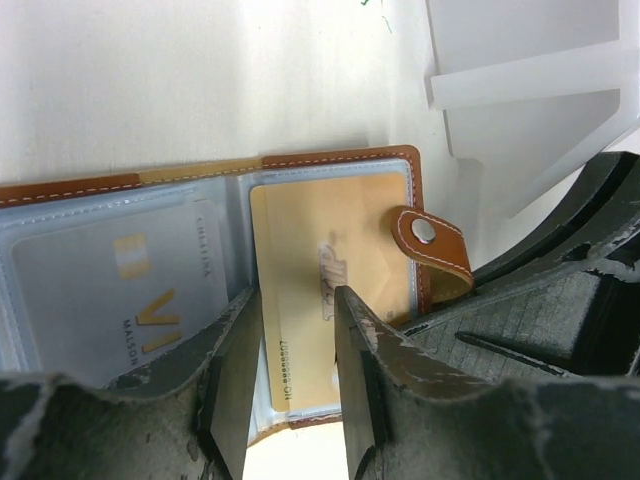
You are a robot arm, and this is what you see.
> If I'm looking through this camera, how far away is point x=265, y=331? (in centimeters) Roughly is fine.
14 centimeters.
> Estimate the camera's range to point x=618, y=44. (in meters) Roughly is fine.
0.13 meters.
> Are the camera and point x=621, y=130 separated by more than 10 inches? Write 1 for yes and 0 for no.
0
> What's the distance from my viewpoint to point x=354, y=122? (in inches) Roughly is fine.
6 inches.
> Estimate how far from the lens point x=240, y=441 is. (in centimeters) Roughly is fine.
11 centimeters.
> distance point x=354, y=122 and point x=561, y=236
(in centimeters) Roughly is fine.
8 centimeters.
